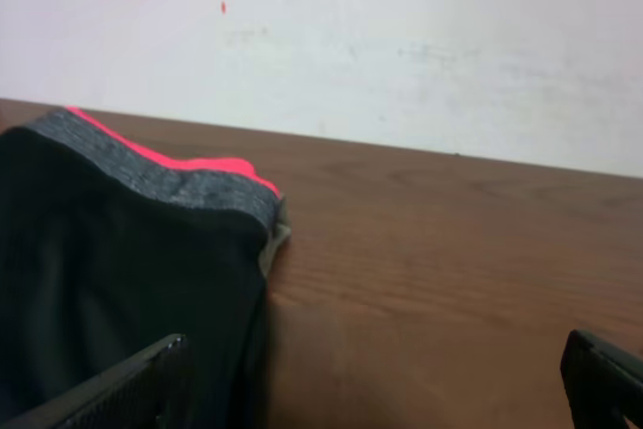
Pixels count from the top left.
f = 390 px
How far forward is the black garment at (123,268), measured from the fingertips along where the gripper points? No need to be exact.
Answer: 10 centimetres
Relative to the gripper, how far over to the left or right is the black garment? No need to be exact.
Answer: Left by 13 centimetres
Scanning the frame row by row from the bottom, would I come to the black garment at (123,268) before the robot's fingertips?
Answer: No
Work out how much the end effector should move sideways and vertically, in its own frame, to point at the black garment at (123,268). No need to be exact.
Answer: Left by 13 centimetres, down by 4 centimetres
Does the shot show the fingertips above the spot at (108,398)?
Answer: Yes
